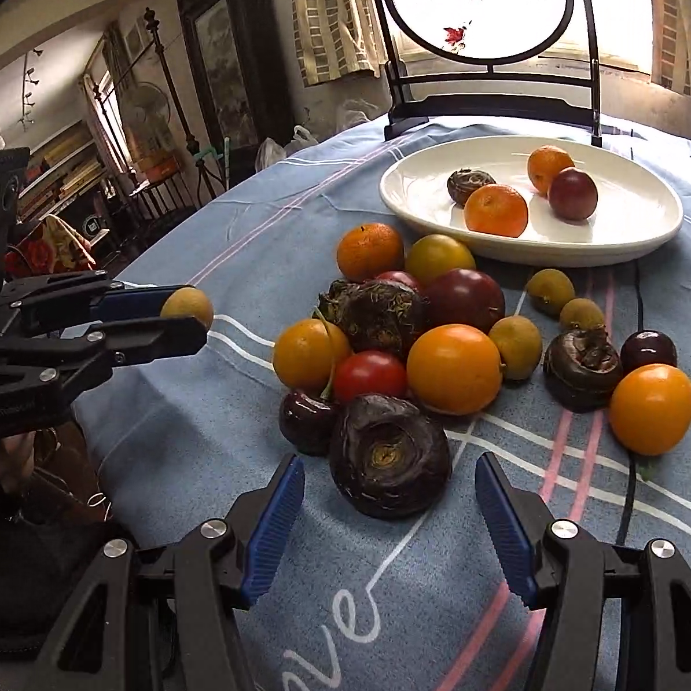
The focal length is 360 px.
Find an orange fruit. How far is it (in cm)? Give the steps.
Location: (454, 363)
Edge pixels: (406, 364), (502, 374)
Size in pixels = sqrt((502 - 406)^2 + (374 - 364)^2) = 97 px
Actual size: about 3.8 cm
Depth = focal length * actual size / size in pixels = 360 * 3.8 / 97 = 14.1 cm
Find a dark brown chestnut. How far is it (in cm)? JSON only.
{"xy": [583, 373], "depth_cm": 13.0}
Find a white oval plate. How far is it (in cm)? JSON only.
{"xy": [638, 216], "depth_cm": 21.8}
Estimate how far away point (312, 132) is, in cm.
139.5
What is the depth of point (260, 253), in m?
0.293
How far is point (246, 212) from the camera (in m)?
0.378
